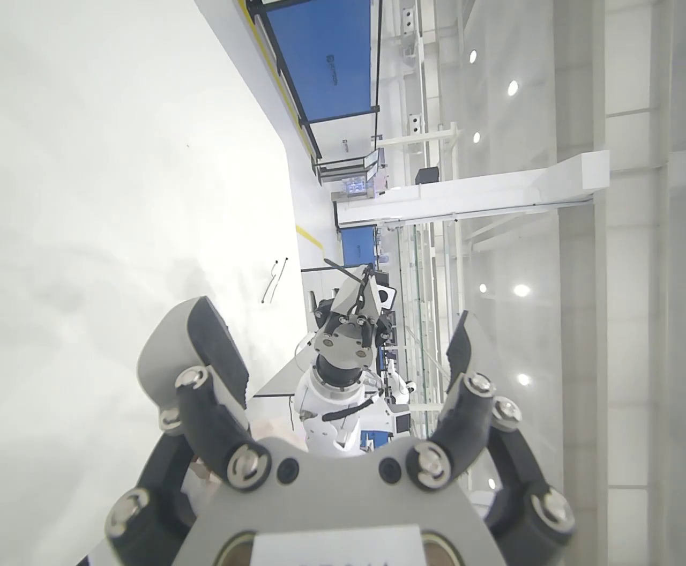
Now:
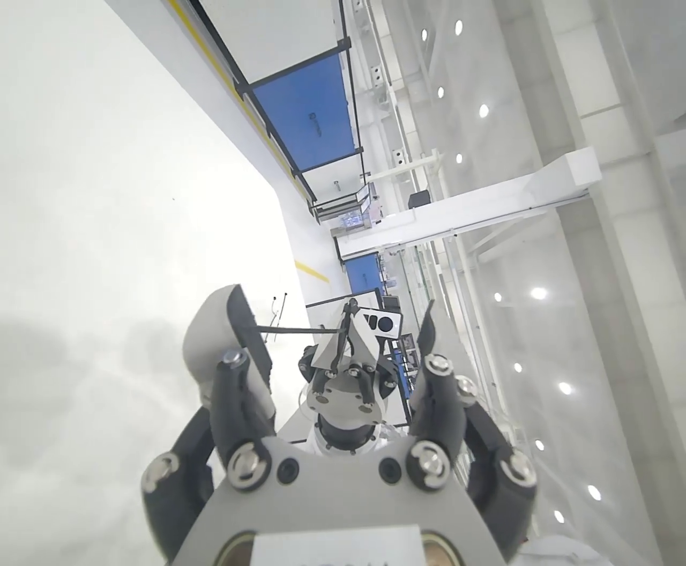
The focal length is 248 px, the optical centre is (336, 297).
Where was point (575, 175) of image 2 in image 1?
[584, 178]
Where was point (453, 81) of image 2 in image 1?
[488, 46]
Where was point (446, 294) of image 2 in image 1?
[434, 278]
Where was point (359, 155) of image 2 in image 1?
[374, 115]
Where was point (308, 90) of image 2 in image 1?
[331, 30]
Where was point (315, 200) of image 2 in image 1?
[319, 158]
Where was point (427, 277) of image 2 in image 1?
[420, 258]
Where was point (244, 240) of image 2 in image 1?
[248, 198]
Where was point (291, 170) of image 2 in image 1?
[299, 118]
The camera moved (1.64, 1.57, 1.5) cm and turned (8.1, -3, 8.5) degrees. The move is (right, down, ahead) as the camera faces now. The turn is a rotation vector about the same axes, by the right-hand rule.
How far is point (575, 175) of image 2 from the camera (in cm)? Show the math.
Match in image 1: (584, 178)
Lens distortion: too large to triangulate
Depth by eye ≈ 187.7 cm
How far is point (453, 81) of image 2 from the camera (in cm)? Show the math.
Match in image 1: (488, 46)
Lens distortion: too large to triangulate
Depth by eye ≈ 336.0 cm
